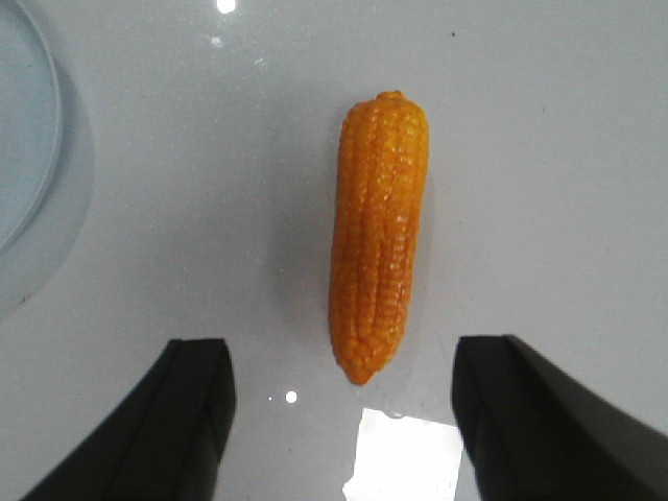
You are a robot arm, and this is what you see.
> The spot at (449, 135) — depth? [centimetres] Just the number.
28.1
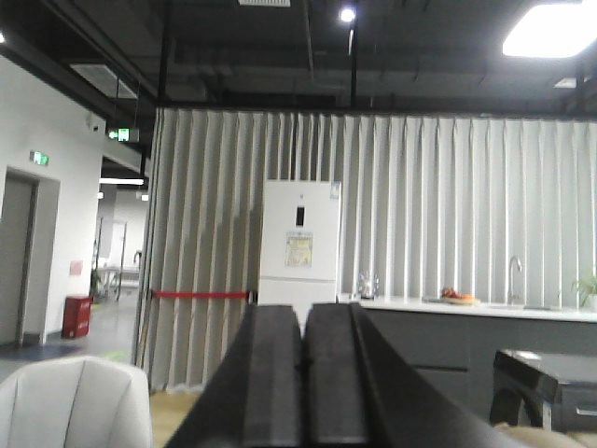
> The spot at (476, 316) — depth? [centimetres] Just the number.
327.9
